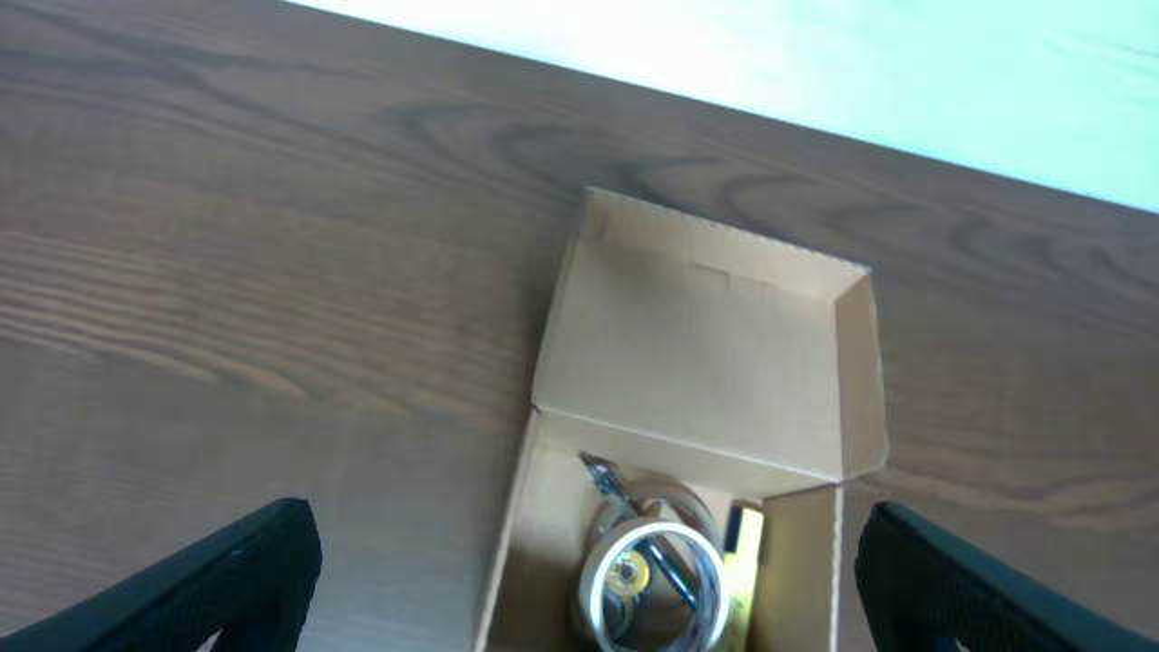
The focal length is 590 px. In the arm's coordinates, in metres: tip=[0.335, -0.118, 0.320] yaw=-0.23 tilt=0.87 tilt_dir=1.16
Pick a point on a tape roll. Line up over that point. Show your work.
Tape roll: at (634, 531)
Spot straight below the gripper: (483, 560)
Offset right in the image ≈ 0.087 m
Offset up in the image ≈ 0.016 m
Image right, in the arm's axes = (cos(yaw), sin(yaw)) = (cos(-0.23), sin(-0.23)) = (0.974, -0.228)
Image up, in the arm's axes = (-sin(yaw), cos(yaw)) = (0.228, 0.974)
Move = offset right × image right + offset up × image up = 0.087 × (0.974, -0.228) + 0.016 × (0.228, 0.974) = (0.088, -0.004) m
New position = tip + move = (0.335, -0.118) + (0.088, -0.004) = (0.423, -0.122) m
Distance to move = √(0.088² + (-0.004)²) = 0.088 m
Lined up before the move (within 0.02 m)? 0.088 ≥ 0.02, so no
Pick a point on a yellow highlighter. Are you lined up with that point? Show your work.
Yellow highlighter: at (747, 518)
Spot straight below the gripper: (483, 560)
Offset right in the image ≈ 0.183 m
Offset up in the image ≈ 0.030 m
Image right, in the arm's axes = (cos(yaw), sin(yaw)) = (cos(-0.23), sin(-0.23)) = (0.974, -0.228)
Image up, in the arm's axes = (-sin(yaw), cos(yaw)) = (0.228, 0.974)
Move = offset right × image right + offset up × image up = 0.183 × (0.974, -0.228) + 0.030 × (0.228, 0.974) = (0.185, -0.013) m
New position = tip + move = (0.335, -0.118) + (0.185, -0.013) = (0.520, -0.131) m
Distance to move = √(0.185² + (-0.013)²) = 0.185 m
Lined up (within 0.02 m)? 0.185 ≥ 0.02, so no
